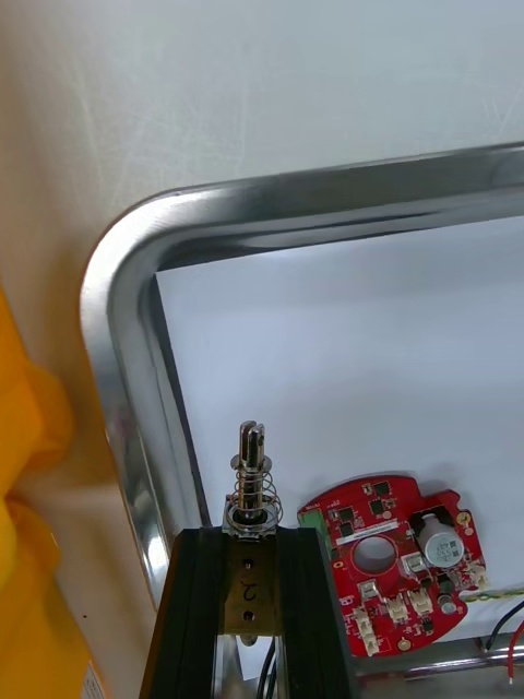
In terms of distance to the camera, between the point at (454, 572) and the point at (295, 206) the larger belongs to the point at (454, 572).
In the real scene, the point at (354, 287) and the point at (454, 572) are separated by 138 mm, point to point.
Looking at the point at (354, 287) and the point at (248, 516), the one further back is the point at (354, 287).
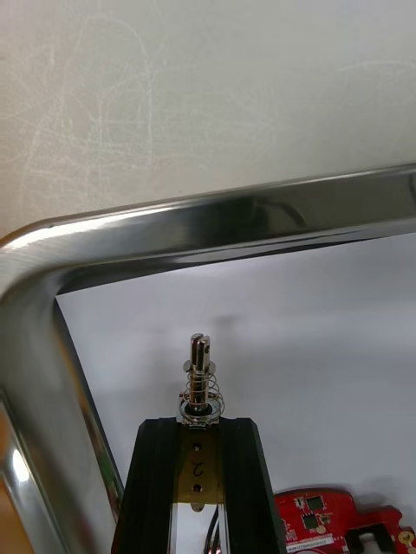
In terms of distance to the camera, between the point at (264, 393) and the point at (184, 20) the larger belongs to the point at (264, 393).
In the real scene, the point at (184, 20) and the point at (361, 44) are separated by 50 mm, point to point.
Looking at the point at (118, 159) and the point at (127, 404), the one further back is the point at (127, 404).
